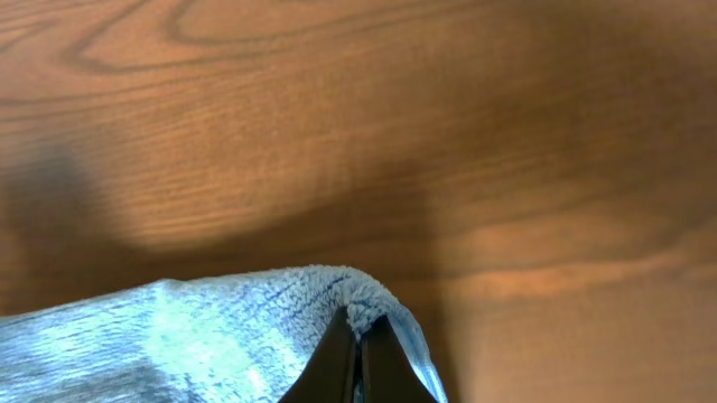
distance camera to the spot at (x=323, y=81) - 10 in
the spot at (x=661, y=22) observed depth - 9 in
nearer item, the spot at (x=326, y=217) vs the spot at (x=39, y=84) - the spot at (x=326, y=217)
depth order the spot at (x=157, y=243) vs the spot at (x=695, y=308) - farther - the spot at (x=157, y=243)
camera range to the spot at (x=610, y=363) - 8 in
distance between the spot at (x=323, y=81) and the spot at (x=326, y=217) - 4 in
